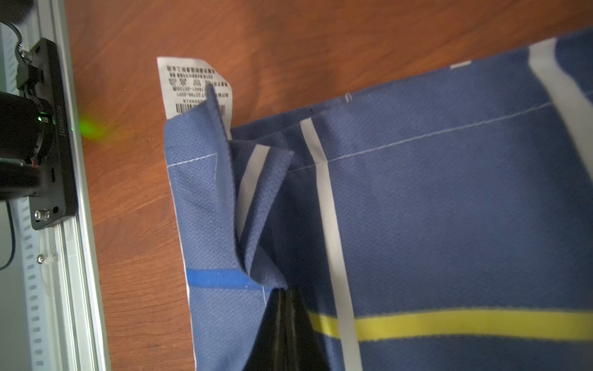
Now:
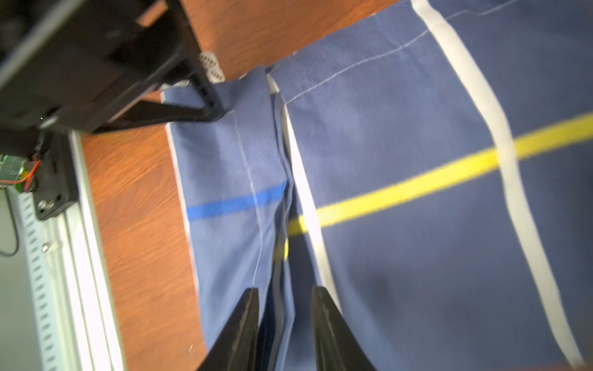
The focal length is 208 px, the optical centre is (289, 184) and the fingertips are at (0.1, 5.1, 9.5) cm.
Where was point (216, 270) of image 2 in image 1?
[217, 355]
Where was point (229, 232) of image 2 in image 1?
[231, 312]
